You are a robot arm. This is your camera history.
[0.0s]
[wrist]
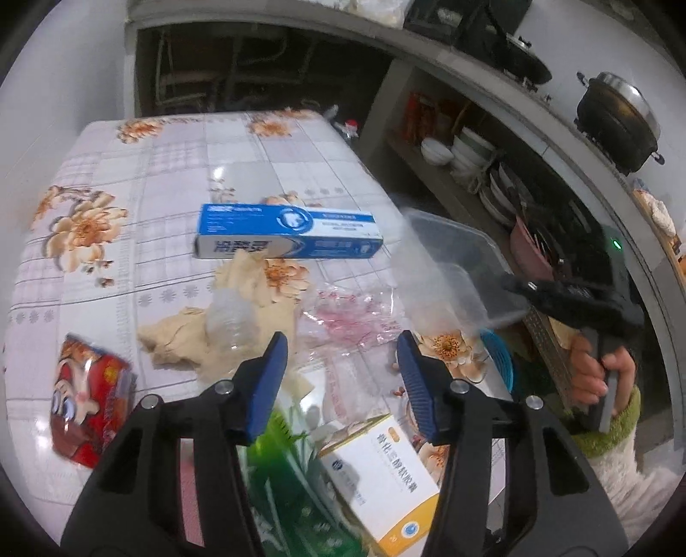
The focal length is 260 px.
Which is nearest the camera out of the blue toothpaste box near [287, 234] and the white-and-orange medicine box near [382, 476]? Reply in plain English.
The white-and-orange medicine box is closer to the camera.
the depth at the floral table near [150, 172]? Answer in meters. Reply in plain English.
0.283 m or so.
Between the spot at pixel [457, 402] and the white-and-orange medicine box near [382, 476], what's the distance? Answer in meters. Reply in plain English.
Approximately 0.137 m.
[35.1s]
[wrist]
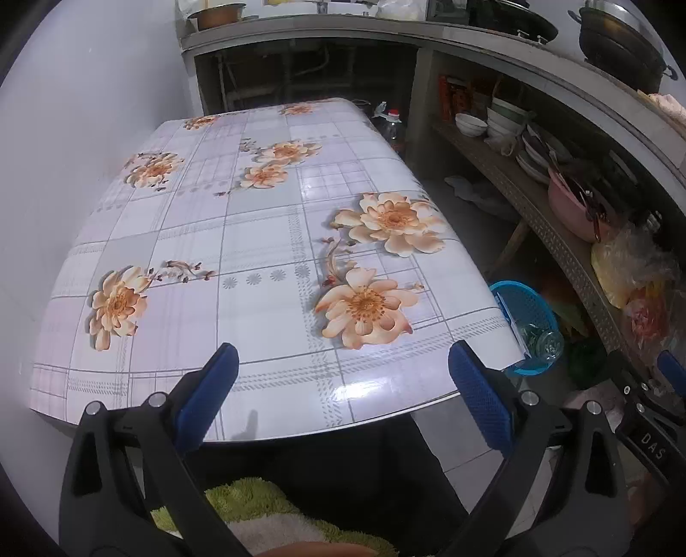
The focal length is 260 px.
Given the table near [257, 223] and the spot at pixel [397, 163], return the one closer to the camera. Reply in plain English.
Should be the table near [257, 223].
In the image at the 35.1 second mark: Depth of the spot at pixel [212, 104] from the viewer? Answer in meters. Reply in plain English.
It's 1.023 m away.
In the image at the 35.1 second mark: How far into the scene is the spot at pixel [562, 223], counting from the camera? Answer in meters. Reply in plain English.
Roughly 0.509 m from the viewpoint.
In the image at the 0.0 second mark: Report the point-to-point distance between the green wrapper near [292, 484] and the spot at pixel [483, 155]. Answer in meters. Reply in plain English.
About 0.987 m.
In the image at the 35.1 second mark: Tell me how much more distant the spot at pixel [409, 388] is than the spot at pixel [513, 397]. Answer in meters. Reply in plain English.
Looks like 0.121 m.
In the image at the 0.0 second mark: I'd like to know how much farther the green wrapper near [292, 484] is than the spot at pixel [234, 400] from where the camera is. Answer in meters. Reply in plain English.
by 0.037 m
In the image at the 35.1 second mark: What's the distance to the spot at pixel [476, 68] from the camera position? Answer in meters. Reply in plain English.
0.747 m, roughly.
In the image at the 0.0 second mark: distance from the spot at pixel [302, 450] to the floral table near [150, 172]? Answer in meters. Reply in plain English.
The distance is about 0.388 m.
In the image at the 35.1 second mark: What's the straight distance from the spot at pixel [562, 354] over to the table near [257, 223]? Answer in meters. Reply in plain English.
About 0.994 m apart.
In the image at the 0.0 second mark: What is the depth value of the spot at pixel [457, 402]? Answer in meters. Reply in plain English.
Looks like 0.069 m.
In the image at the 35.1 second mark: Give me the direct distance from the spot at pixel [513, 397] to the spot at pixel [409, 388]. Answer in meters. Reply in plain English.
Estimated: 0.131 m.
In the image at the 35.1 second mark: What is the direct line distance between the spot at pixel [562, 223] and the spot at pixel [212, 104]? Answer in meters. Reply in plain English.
approx 1.540 m
